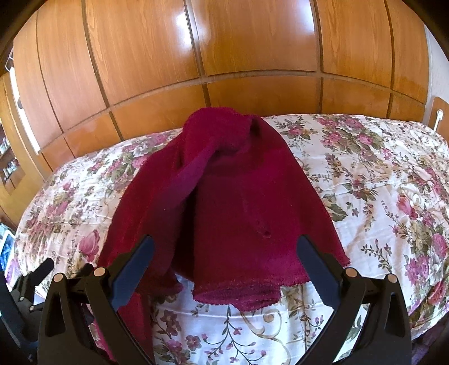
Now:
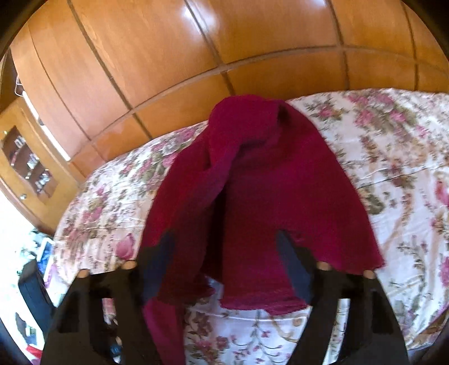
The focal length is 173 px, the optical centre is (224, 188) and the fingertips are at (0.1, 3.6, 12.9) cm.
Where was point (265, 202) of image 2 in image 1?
[235, 202]
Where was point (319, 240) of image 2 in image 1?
[285, 238]
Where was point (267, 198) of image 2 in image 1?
[236, 199]
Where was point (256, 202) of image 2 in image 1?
[227, 202]
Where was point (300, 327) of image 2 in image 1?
[272, 323]
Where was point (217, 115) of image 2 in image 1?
[193, 123]
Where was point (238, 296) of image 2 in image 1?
[211, 290]
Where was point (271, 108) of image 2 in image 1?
[245, 122]
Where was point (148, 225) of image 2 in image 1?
[114, 223]
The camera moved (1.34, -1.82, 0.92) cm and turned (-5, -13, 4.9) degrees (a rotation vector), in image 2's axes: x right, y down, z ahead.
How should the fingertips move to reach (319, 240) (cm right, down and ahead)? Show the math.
Match in image 1: (285, 238)
Lens distortion: too large to triangulate
Estimated depth ≈ 14.8 cm
Right of the camera ≈ 9.4 cm
Down from the camera ≈ 5.2 cm
Offset = (right, down, depth) - fingertips = (9.4, 5.2, 14.8) - (0.1, 3.6, 12.9) = (9.3, 1.6, 1.9) cm
Is that point where the fingertips would close? no
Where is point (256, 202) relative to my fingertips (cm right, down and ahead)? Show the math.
Match in image 1: (227, 202)
Lens distortion: small
Without the rotation = (227, 202) rotated by (5, 13, -4.9) degrees = (268, 185)
Disparity in y = 185 - 202 = -17 px
Pixels from centre = 185 - 188 = -3 px
Depth = (focal length · move down - pixels from centre · move ahead) / disparity = (173 · (-1.82) - (-3) · 0.92) / (-17) = (-314.86 - (-2.76)) / (-17) = -312.1 / (-17) = 18.4 cm
Right of the camera = (x - centre x) · depth / focal length = (256 - 224) · 18.4 / 173 = 3.4 cm
Down from the camera = (y - centre y) · depth / focal length = (202 - 188) · 18.4 / 173 = 1.5 cm
Offset = (right, down, depth) - fingertips = (3.4, 1.5, 18.4) - (0.1, 3.6, 12.9) = (3.3, -2.1, 5.5) cm
Is that point where the fingertips would close? no
